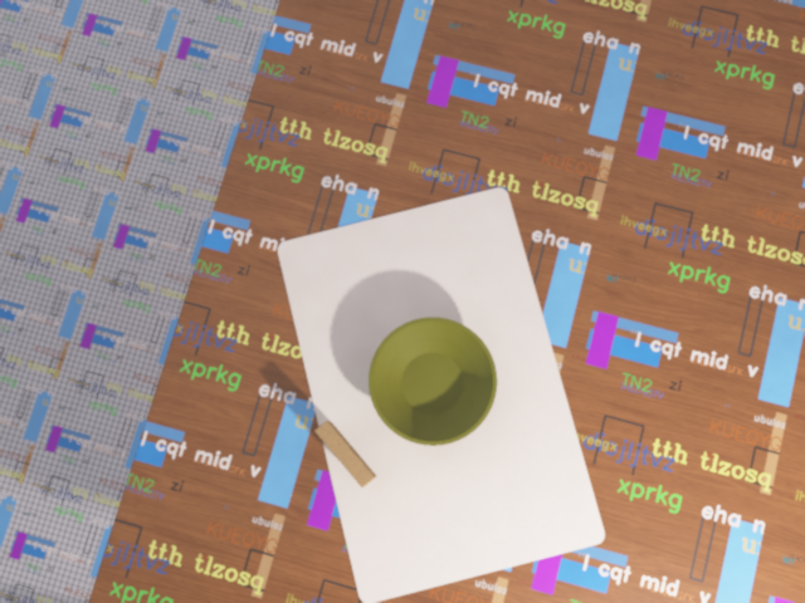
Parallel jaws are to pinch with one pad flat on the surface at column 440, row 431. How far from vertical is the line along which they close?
approximately 49 degrees

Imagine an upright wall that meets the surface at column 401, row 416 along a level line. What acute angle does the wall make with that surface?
approximately 42 degrees

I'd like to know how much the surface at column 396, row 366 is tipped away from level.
approximately 47 degrees

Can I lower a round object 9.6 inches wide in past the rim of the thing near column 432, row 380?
no

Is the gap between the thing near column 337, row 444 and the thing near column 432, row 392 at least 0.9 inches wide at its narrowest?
yes

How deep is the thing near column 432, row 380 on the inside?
approximately 1.4 inches

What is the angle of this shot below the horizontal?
approximately 80 degrees

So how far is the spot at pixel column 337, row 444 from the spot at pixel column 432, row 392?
approximately 5.0 inches

